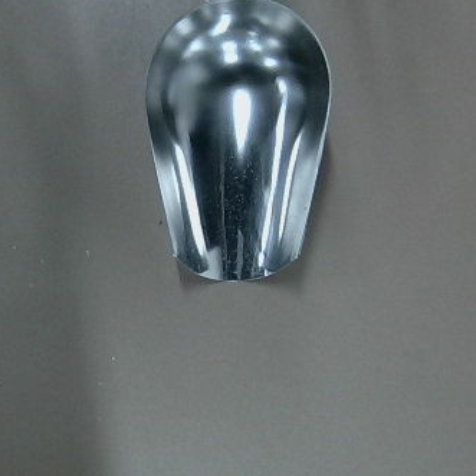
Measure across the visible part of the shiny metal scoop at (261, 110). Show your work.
True size ~ 9.5 cm
Edges: (147, 110), (328, 110)
Apparent size = 328 - 147 = 181 px
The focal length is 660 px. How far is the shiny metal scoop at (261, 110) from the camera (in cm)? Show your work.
Distance from the camera = focal length * true size / apparent size = 660 * 9.5 / 181 = 34.6 cm
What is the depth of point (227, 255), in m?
0.365
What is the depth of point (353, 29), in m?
0.381
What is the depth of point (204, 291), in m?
0.383
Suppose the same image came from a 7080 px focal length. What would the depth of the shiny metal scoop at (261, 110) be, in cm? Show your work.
Distance from the camera = focal length * true size / apparent size = 7080 * 9.5 / 181 = 371.6 cm
